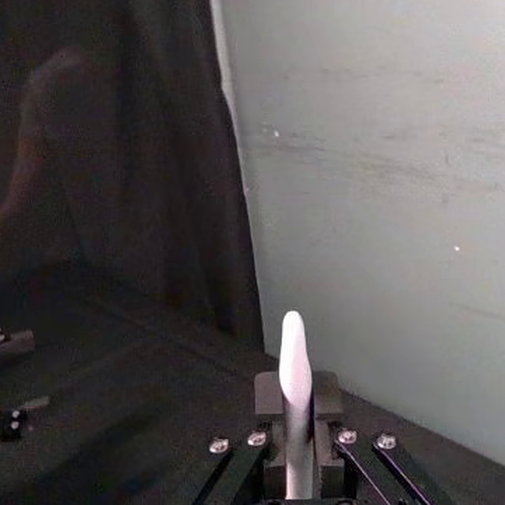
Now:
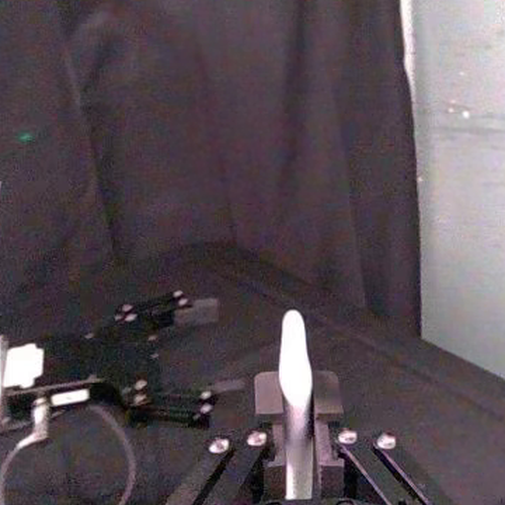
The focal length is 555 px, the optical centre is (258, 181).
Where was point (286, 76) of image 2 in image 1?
[117, 108]
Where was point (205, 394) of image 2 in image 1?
[15, 414]
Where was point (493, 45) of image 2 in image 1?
[289, 76]
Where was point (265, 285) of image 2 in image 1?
[106, 301]
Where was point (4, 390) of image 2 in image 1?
out of view
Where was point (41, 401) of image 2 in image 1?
out of view
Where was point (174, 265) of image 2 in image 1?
[24, 291]
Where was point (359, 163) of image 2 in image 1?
[192, 180]
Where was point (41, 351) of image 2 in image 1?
out of view
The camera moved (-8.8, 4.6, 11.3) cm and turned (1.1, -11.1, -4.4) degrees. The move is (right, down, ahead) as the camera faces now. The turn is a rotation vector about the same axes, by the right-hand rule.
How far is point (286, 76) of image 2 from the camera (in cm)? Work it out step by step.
Match in image 1: (117, 108)
Lens distortion: small
With the camera's turn undone = (117, 108) rotated by (-1.1, 11.1, 4.4) degrees = (233, 115)
Shift in x = 233 − 286 = -53 px
Pixels from centre = 233 − 258 = -25 px
Depth = (focal length × move right − pixels from centre × move ahead) ÷ shift = (555 × (-8.8) − (-25) × 11.3) ÷ (-53) = (-4884 − (-282.5)) ÷ (-53) = -4601.5 ÷ (-53) = 86.8 cm
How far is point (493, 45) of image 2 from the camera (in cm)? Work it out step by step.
Match in image 1: (289, 76)
Lens distortion: small
With the camera's turn undone = (289, 76) rotated by (-1.1, 11.1, 4.4) degrees = (407, 91)
Shift in x = 407 − 493 = -86 px
Pixels from centre = 407 − 258 = 149 px
Depth = (focal length × move right − pixels from centre × move ahead) ÷ shift = (555 × (-8.8) − 149 × 11.3) ÷ (-86) = (-4884 − 1683.7) ÷ (-86) = -6567.7 ÷ (-86) = 76.4 cm
